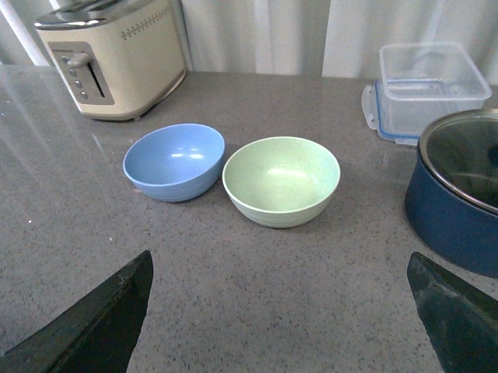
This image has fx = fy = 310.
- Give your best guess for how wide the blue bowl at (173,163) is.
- 126 mm.
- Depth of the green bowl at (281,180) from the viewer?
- 406 mm.
